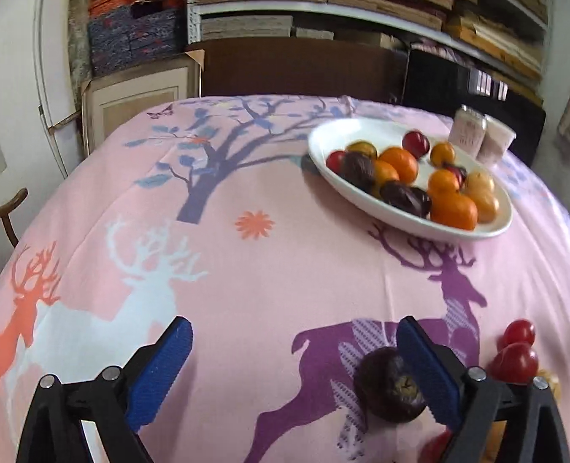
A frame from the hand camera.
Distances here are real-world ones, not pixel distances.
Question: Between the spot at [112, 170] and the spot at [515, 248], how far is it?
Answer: Best guess: 50.7 cm.

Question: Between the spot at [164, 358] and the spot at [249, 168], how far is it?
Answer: Best guess: 23.3 cm.

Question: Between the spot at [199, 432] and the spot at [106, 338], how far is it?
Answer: Best guess: 8.6 cm.

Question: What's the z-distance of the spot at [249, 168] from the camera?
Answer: Depth: 28.3 cm.

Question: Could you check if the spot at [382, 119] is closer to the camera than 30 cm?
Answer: no

